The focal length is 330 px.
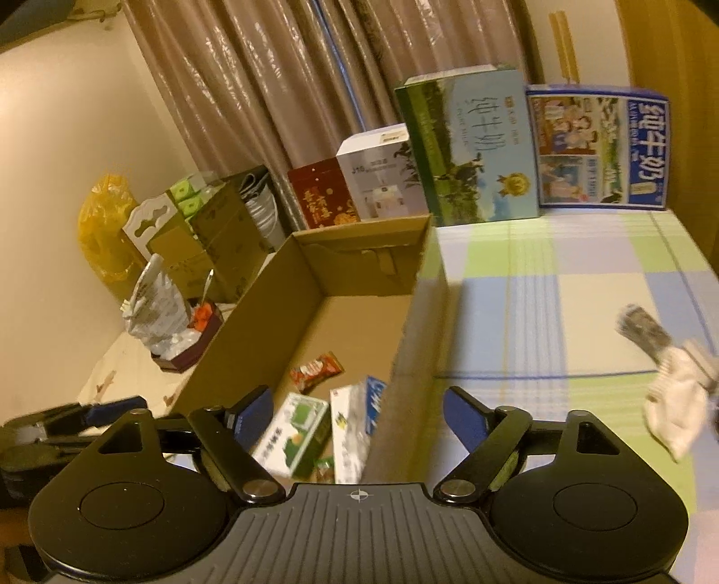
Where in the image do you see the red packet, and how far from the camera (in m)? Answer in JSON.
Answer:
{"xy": [317, 366], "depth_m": 0.433}

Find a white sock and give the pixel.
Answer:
(678,404)

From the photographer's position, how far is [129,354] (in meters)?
1.22

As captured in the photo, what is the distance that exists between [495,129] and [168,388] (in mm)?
1140

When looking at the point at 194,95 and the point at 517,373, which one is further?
the point at 194,95

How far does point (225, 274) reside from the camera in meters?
1.21

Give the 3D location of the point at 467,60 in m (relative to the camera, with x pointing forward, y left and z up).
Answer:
(1.028, -0.435, 1.011)

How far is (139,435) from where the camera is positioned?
2.76 inches

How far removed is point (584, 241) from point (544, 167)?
0.15m

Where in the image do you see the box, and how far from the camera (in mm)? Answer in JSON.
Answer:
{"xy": [260, 309], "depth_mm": 424}

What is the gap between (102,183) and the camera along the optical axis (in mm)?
1151

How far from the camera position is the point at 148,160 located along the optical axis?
4.852ft

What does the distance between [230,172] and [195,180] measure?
1.775 feet

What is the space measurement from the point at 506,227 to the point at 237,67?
1460mm

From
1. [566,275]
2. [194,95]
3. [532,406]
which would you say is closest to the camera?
[532,406]

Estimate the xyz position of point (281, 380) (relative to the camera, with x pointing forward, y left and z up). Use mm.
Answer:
(451, 108, -96)

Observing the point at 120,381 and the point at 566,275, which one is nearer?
the point at 566,275

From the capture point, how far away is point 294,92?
130.4 cm

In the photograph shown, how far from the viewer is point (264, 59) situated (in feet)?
3.86

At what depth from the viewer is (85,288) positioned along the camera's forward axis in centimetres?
121.7
